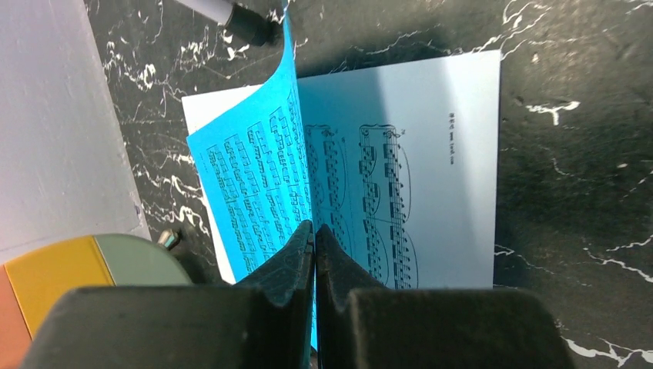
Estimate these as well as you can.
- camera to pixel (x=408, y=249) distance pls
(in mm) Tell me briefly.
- The camera is 188 mm from pixel (x=408, y=249).
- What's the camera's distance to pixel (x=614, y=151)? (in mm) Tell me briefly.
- Roughly 113 mm from the viewpoint.
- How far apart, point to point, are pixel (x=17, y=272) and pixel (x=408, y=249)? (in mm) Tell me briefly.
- Somewhere around 396 mm.
